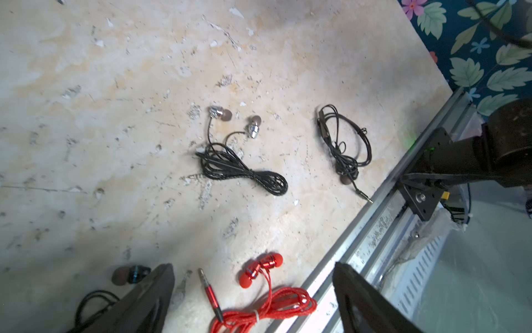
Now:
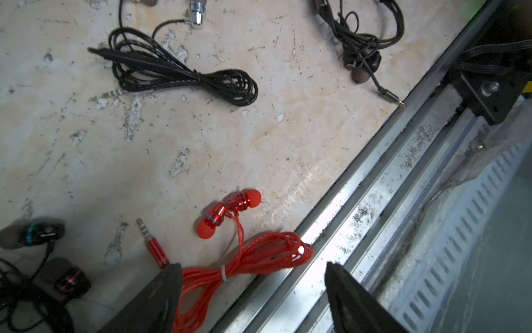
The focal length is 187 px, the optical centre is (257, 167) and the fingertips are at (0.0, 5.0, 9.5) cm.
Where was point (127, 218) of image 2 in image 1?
[192, 267]
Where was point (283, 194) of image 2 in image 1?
[294, 257]
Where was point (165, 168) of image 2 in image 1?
[221, 231]
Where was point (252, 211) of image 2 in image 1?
[275, 269]
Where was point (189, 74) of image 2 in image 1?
[248, 172]
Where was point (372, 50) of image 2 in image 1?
[353, 167]
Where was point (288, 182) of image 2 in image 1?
[298, 249]
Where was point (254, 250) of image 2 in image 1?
[276, 300]
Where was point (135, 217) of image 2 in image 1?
[197, 266]
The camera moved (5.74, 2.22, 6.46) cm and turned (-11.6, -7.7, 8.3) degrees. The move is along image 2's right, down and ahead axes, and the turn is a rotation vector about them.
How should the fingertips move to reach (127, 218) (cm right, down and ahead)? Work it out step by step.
Same point in image 1: (192, 267)
Lens distortion: small
Corrected for the turn = (192, 267) rotated by (11.6, 7.7, -8.3) degrees = (234, 226)
Parallax in x = 234 − 127 = 107 px
Pixels from centre = 234 − 257 = -23 px
Depth = (focal length × move right − pixels from centre × move ahead) ÷ parallax = (187 × 5.74 − (-23) × 6.46) ÷ 107 = (1073.38 − (-148.58)) ÷ 107 = 1221.96 ÷ 107 = 11.4 cm
Right of the camera ≈ -8.0 cm
Down from the camera ≈ 2.9 cm
Offset = (right, down, depth) − fingertips = (-8.0, 2.9, 11.4) − (0.0, 5.0, 9.5) = (-8.0, -2.1, 1.9) cm
Between the fingers? no
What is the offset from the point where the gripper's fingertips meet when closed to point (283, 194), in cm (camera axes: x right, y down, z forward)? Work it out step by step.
Same point in image 1: (294, 257)
Lens distortion: small
Corrected for the turn = (294, 257) rotated by (11.6, 7.7, -8.3) degrees = (327, 209)
Parallax in x = 327 − 283 = 44 px
Pixels from centre = 327 − 257 = 70 px
Depth = (focal length × move right − pixels from centre × move ahead) ÷ parallax = (187 × 5.74 − 70 × 6.46) ÷ 44 = (1073.38 − 452.2) ÷ 44 = 621.18 ÷ 44 = 14.1 cm
Right of the camera = (x − centre x) × depth ÷ focal length = (283 − 257) × 14.1 ÷ 187 = 2.0 cm
Down from the camera = (y − centre y) × depth ÷ focal length = (194 − 167) × 14.1 ÷ 187 = 2.0 cm
Offset = (right, down, depth) − fingertips = (2.0, 2.0, 14.1) − (0.0, 5.0, 9.5) = (2.0, -3.0, 4.6) cm
Between the fingers? no
